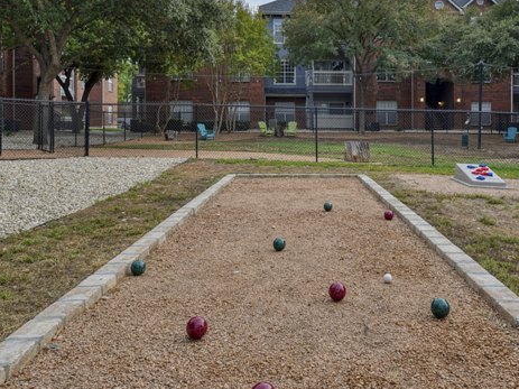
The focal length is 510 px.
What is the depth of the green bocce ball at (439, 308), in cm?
335.7
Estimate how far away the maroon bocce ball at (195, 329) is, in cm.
302.7
